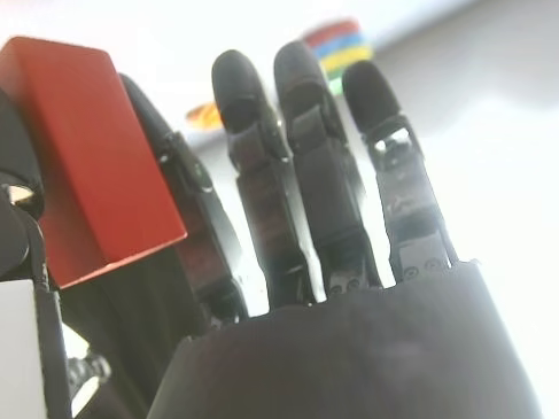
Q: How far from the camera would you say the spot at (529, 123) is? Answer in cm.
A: I'd estimate 31.7 centimeters.
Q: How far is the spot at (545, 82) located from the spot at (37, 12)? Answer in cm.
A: About 33.6 centimeters.
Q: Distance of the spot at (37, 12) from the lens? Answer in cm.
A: Approximately 12.4 centimeters.
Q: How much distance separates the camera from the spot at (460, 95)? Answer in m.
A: 0.339 meters or so.
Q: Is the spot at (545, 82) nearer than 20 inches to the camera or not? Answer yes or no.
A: yes
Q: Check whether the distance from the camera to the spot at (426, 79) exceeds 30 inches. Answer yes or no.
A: no
